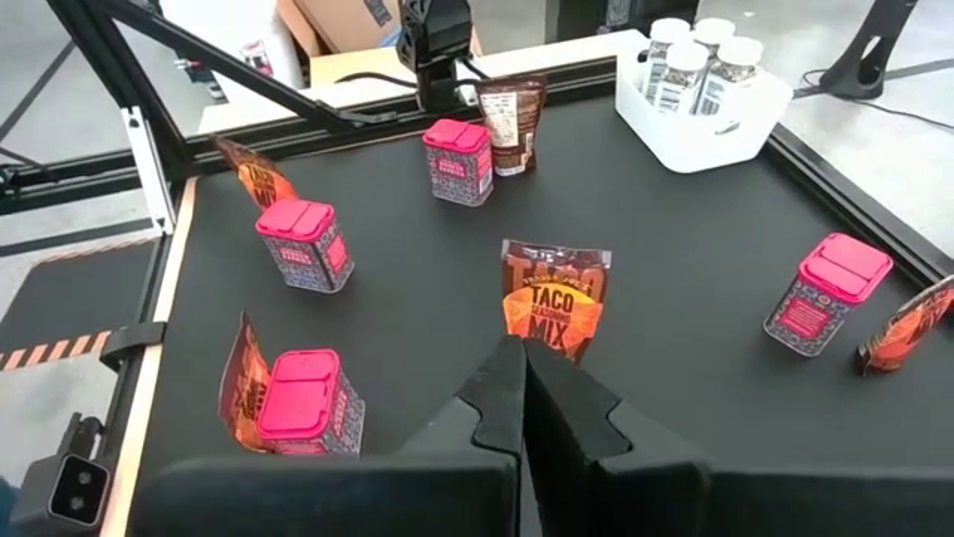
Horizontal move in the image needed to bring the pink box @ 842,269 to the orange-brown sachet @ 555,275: left.
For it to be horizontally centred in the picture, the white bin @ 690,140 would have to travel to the left.
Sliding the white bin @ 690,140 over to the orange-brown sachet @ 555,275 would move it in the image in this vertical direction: down.
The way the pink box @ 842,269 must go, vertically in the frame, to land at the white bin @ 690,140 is up.
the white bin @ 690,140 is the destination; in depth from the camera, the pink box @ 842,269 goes farther
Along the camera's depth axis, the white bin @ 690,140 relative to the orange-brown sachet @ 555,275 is farther.
